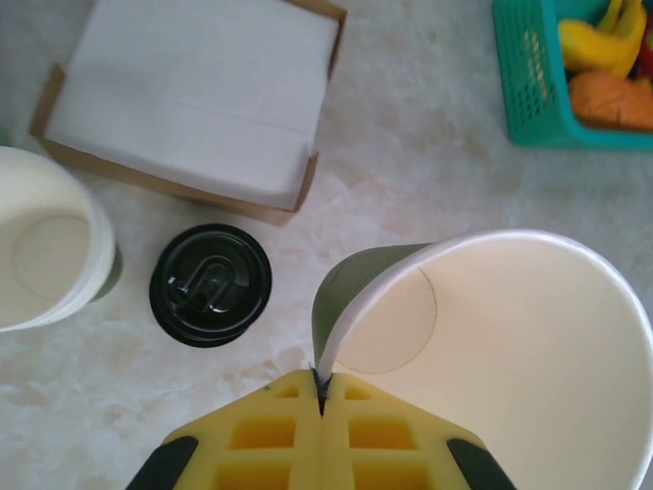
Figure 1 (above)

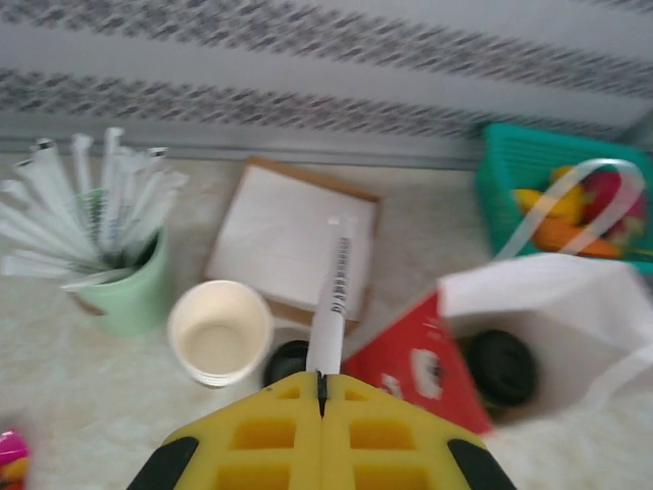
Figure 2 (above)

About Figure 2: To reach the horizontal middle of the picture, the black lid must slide left.
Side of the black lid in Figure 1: left.
